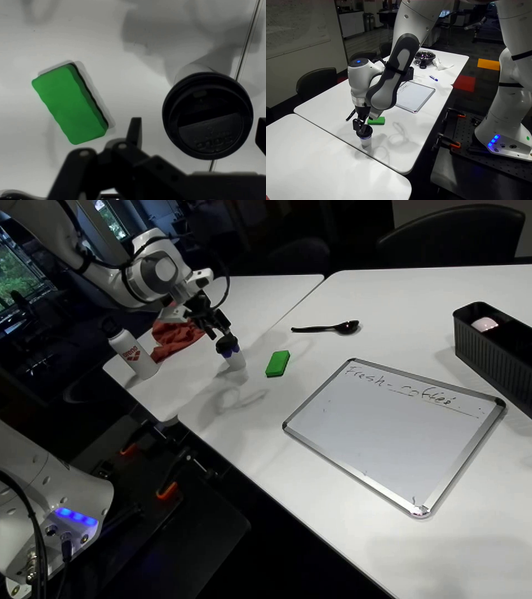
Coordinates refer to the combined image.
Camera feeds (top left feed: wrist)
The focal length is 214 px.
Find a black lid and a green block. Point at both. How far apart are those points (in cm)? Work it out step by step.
Black lid: pixel (207, 133), depth ≈ 17.9 cm
Green block: pixel (70, 105), depth ≈ 27.3 cm
Difference across the image ≈ 15.5 cm
Depth difference = 27.3 - 17.9 = 9.4 cm
Distance = √(difference across the image² + depth difference²) = √(15.5² + 9.4²) = 18.1 cm
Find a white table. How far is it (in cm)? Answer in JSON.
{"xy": [133, 92], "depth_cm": 28.5}
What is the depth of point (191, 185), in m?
0.08
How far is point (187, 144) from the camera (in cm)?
18.4
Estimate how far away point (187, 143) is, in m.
0.18
